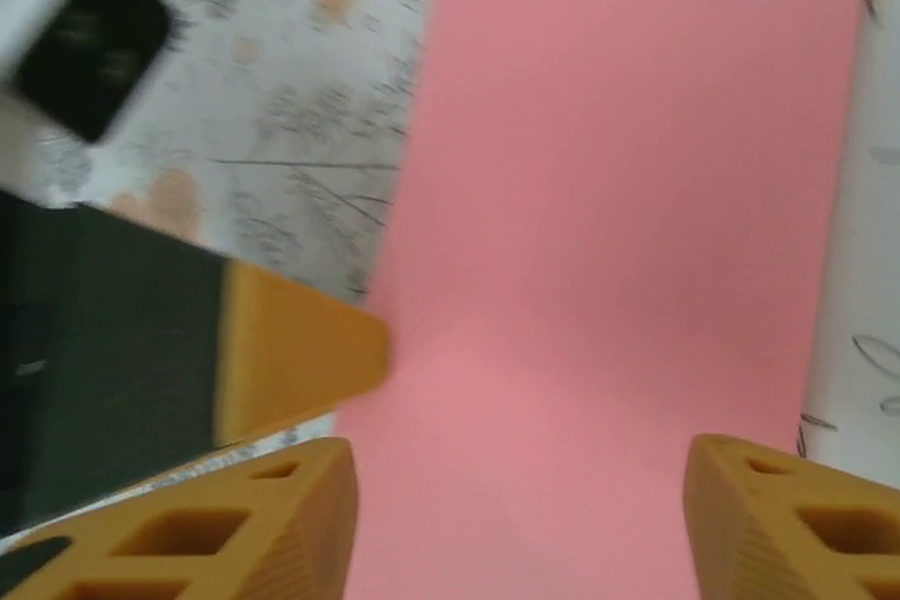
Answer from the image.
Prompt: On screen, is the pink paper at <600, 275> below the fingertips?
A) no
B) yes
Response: A

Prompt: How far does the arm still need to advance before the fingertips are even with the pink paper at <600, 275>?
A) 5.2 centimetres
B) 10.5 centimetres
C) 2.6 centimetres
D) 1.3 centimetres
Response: A

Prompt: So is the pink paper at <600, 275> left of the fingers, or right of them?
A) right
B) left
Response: A

